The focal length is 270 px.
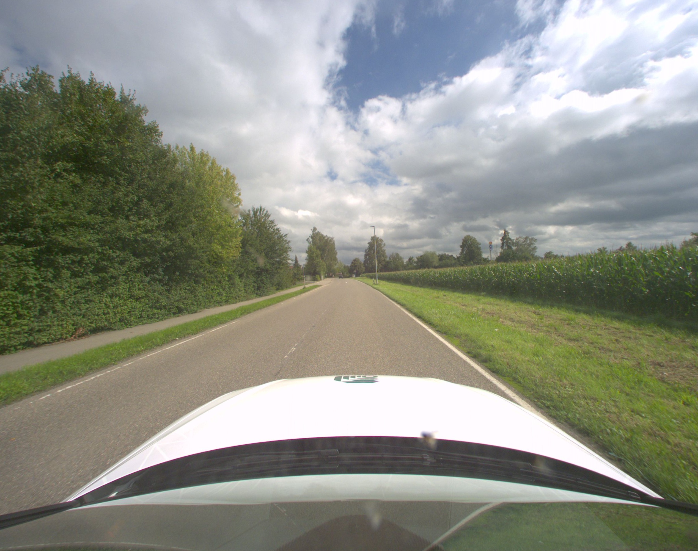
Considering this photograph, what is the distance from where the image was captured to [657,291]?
7.75 meters

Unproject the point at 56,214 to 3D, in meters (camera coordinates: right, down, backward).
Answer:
(-9.45, -1.95, -8.73)

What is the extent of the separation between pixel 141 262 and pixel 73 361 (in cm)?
777

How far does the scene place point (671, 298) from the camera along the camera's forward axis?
750 cm

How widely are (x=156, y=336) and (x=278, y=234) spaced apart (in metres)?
24.5

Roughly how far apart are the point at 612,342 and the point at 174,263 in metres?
16.0

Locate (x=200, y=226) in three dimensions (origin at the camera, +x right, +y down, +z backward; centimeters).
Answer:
(-1007, -327, -1824)

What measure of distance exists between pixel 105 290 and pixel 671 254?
1880 cm

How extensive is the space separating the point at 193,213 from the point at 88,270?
613 cm

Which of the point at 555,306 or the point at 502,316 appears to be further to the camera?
the point at 555,306

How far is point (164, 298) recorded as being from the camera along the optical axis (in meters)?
13.4

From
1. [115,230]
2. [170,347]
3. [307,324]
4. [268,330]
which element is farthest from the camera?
[115,230]

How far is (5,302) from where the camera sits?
24.2ft

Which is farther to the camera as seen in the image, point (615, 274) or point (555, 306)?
point (555, 306)

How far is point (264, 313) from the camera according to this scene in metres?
11.4

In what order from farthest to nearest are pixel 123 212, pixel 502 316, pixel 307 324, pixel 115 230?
pixel 123 212, pixel 115 230, pixel 502 316, pixel 307 324

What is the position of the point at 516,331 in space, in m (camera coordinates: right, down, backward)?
(4.12, 1.37, -6.54)

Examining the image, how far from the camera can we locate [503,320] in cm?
801

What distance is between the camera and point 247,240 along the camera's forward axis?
24208 millimetres

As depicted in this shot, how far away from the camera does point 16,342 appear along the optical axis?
768 centimetres

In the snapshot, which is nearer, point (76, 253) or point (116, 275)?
point (76, 253)

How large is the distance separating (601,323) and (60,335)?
16.5 m

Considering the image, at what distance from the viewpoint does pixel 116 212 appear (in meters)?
10.9
